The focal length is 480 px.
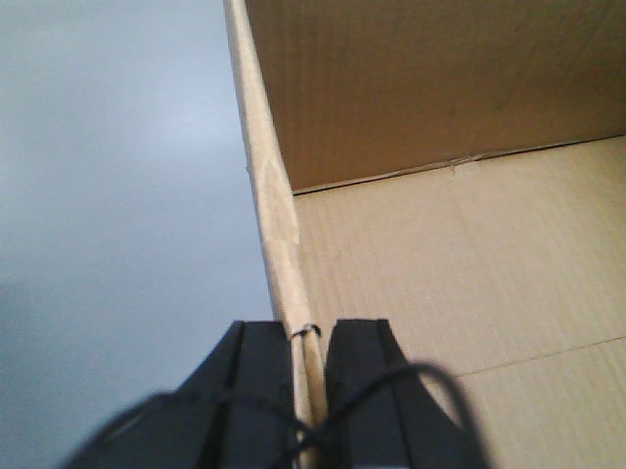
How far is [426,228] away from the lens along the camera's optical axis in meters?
0.34

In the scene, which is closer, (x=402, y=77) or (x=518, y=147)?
(x=402, y=77)

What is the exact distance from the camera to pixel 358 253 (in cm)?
32.5

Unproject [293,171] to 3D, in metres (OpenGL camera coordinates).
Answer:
(-0.005, 0.029, -0.330)

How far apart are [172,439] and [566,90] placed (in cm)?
32.9

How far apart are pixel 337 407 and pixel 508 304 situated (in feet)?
0.88

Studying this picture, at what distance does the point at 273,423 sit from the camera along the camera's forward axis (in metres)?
0.08

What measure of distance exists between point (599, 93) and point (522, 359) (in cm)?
18.2

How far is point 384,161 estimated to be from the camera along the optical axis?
34.4cm

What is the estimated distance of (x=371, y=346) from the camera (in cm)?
9.7

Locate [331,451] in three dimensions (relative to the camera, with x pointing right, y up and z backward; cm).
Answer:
(0.4, -3.5, -7.2)

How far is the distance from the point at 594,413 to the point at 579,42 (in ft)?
0.70

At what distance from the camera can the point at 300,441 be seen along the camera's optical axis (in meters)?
0.07

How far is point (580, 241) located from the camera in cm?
33.5

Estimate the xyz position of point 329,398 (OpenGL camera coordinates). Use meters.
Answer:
(0.005, -0.035, -0.092)

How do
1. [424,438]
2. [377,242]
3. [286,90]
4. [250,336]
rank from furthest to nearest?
1. [377,242]
2. [286,90]
3. [250,336]
4. [424,438]

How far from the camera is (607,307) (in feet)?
1.02

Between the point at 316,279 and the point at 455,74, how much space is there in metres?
0.15

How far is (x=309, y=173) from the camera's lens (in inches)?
13.11

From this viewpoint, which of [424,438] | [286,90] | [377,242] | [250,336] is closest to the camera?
[424,438]

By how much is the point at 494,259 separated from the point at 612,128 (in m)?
0.15

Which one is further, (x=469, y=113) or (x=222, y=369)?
(x=469, y=113)
